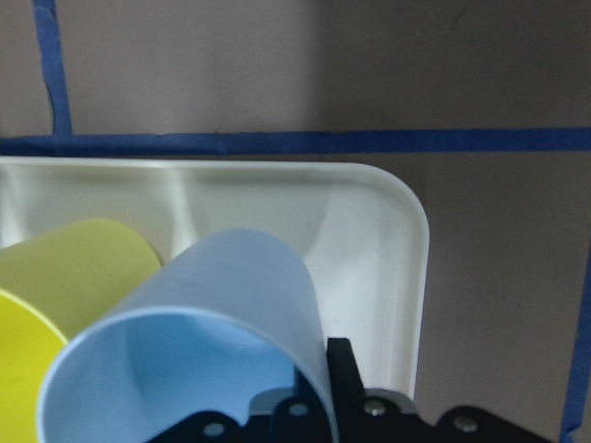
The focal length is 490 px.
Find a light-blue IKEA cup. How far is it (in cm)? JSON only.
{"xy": [216, 332], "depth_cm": 20.4}
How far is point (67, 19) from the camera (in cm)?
20.3
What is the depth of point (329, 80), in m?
0.204
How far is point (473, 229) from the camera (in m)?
0.219
